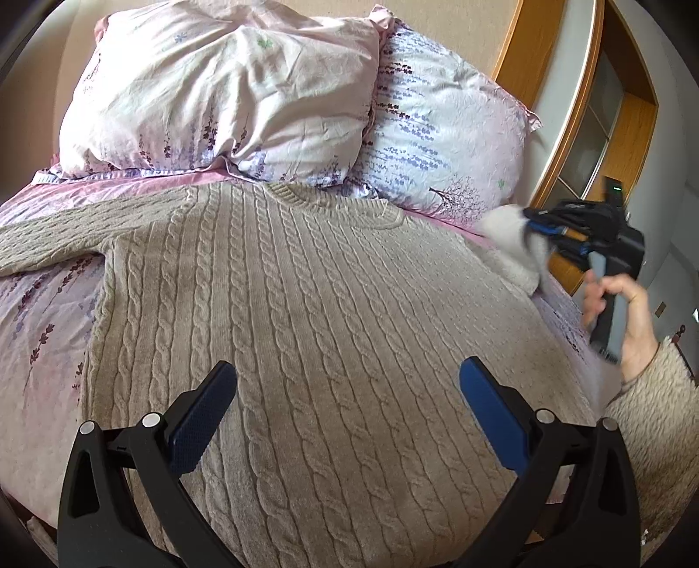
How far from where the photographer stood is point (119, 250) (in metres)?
0.15

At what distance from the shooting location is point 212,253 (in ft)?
0.66

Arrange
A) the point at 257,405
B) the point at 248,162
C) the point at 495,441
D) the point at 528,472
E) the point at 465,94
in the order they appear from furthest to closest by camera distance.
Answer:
the point at 465,94
the point at 248,162
the point at 257,405
the point at 495,441
the point at 528,472

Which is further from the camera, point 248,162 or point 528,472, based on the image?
point 248,162

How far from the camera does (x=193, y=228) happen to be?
211mm

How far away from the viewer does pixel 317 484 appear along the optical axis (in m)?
0.10

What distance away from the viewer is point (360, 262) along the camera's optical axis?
272mm

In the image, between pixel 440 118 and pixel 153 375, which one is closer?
pixel 153 375

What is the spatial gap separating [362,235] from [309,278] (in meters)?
0.13

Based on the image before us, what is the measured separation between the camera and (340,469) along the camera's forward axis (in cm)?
11.0

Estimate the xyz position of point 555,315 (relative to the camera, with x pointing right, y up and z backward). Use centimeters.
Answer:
(36.1, -5.4, -36.3)

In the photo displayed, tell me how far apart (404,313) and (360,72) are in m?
0.36

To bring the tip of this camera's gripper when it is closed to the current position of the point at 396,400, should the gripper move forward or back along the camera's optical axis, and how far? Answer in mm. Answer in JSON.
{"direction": "forward", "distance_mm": 23}

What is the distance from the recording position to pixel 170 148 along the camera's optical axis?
27.6cm

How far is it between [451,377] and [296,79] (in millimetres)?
390

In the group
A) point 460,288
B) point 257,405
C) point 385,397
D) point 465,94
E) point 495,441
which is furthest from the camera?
point 465,94

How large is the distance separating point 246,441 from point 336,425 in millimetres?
48

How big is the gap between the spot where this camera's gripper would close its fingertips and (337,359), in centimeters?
3.8

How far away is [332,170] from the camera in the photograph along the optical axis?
377 millimetres

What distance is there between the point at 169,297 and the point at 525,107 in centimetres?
81.7

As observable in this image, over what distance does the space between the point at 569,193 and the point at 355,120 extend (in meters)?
1.57

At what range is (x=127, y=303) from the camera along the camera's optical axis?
136 mm

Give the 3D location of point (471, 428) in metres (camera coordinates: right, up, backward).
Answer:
(0.083, -0.097, -0.148)

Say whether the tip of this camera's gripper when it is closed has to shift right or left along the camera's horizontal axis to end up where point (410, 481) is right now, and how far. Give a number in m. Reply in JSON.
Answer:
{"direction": "right", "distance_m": 0.033}

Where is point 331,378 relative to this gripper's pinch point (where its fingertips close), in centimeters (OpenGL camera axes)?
(-1.0, -2.1, -2.3)

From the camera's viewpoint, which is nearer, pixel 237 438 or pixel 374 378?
pixel 237 438

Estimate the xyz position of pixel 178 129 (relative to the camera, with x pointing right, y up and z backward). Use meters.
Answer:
(-0.224, 0.206, -0.262)
